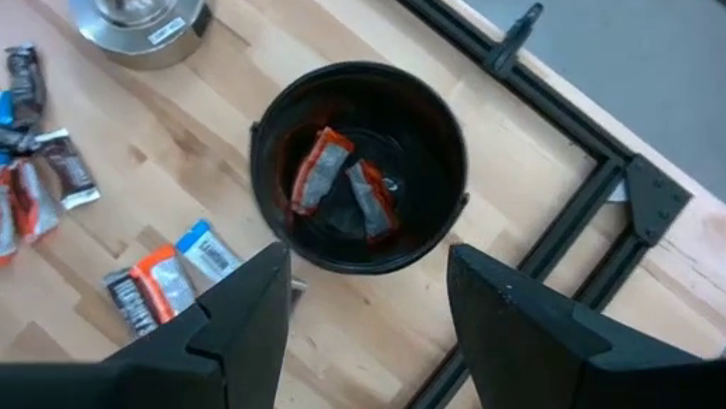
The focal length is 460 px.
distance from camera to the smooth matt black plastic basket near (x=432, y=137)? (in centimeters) ~36.7 centimeters
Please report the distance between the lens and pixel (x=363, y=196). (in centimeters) ~40.3 centimeters
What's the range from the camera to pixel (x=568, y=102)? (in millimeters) ~431 millimeters
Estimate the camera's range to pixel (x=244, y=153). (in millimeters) ~427 millimeters
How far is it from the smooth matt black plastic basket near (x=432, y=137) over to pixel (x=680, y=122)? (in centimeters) ~129.7 centimeters
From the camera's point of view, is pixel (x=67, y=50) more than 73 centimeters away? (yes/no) No
